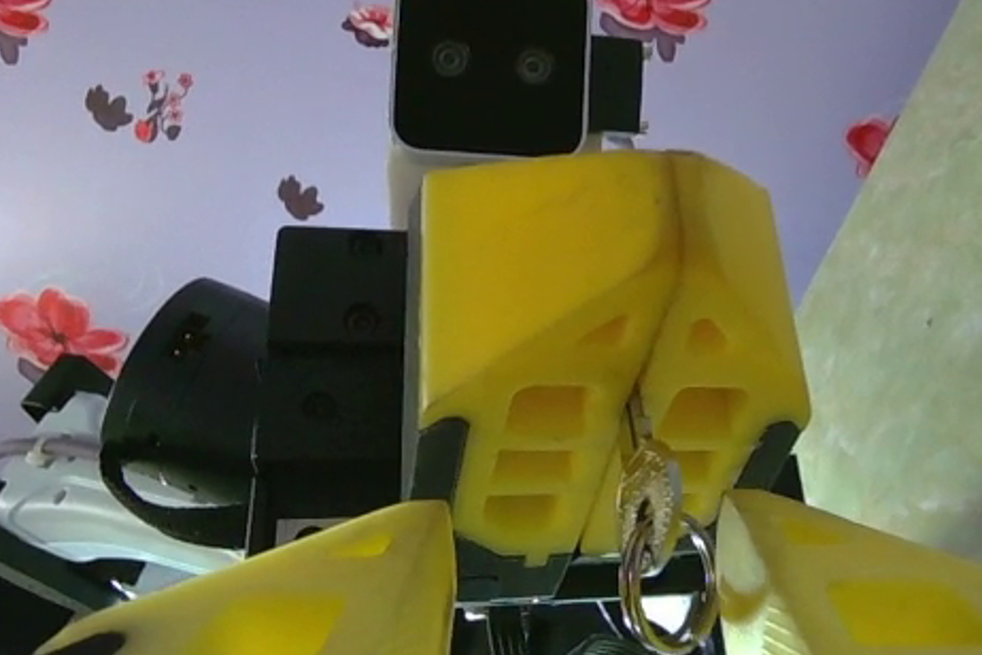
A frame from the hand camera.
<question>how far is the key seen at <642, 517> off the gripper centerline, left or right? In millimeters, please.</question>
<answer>right 7</answer>
